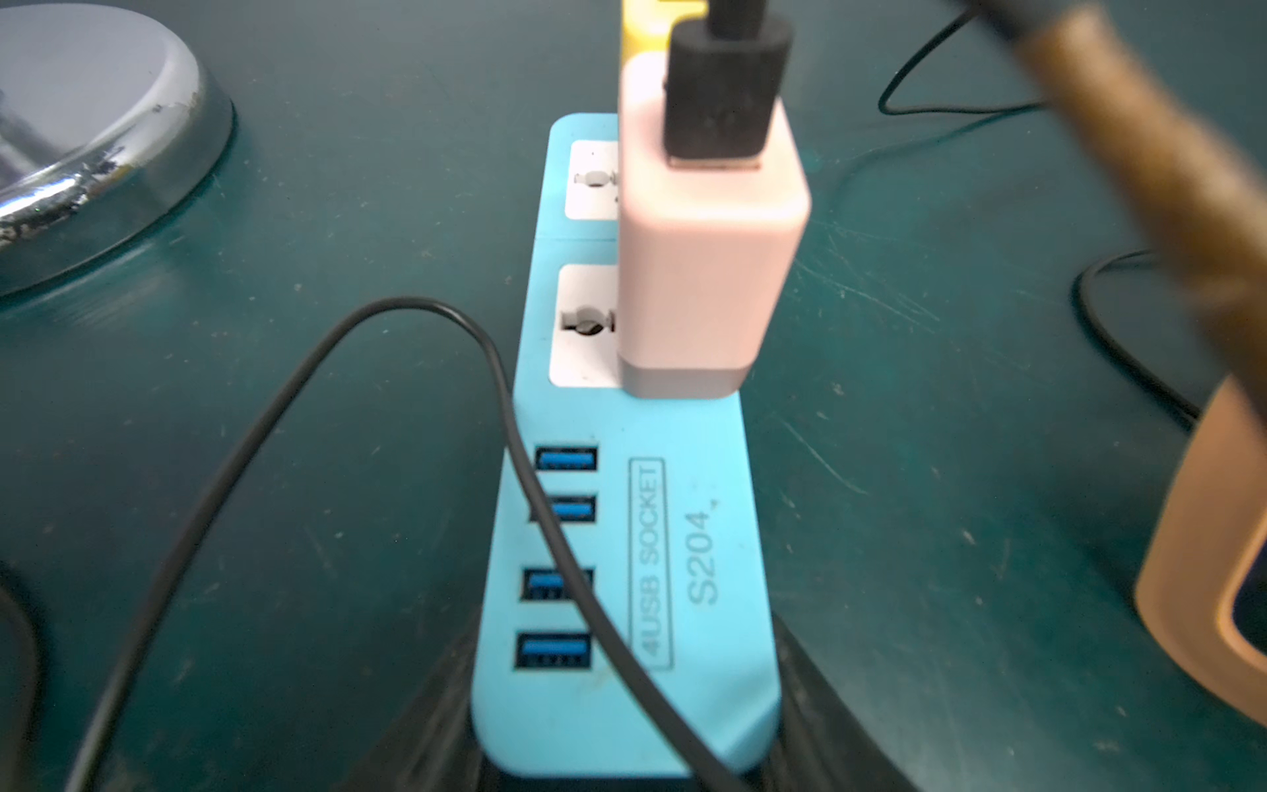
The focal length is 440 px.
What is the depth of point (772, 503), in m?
0.11
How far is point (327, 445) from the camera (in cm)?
11.5
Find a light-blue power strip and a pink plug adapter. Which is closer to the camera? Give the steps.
Light-blue power strip: pixel (649, 476), depth ~ 8.2 cm
Pink plug adapter: pixel (710, 218), depth ~ 6.0 cm
Compare the depths: 6.0 < 8.2
Closer: pink plug adapter
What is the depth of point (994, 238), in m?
0.16
